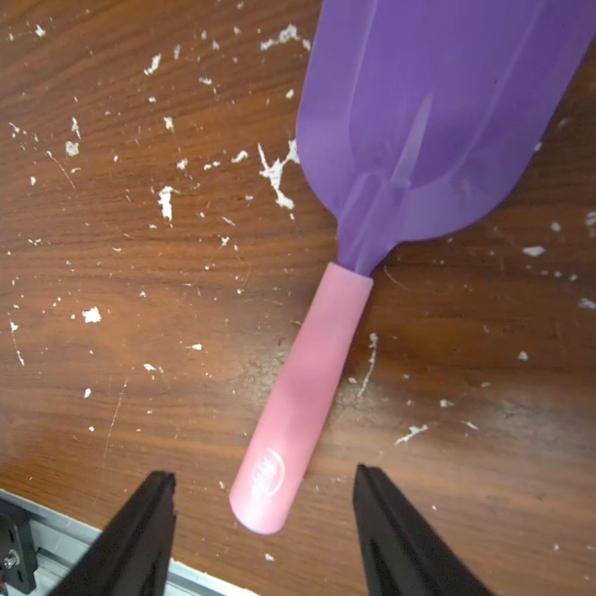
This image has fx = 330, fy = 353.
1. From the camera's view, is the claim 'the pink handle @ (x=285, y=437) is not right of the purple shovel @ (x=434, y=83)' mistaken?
no
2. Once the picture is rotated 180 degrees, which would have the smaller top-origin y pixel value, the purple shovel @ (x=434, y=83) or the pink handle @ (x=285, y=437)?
the pink handle
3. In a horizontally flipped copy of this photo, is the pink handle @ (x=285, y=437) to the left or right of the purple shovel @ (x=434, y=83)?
right
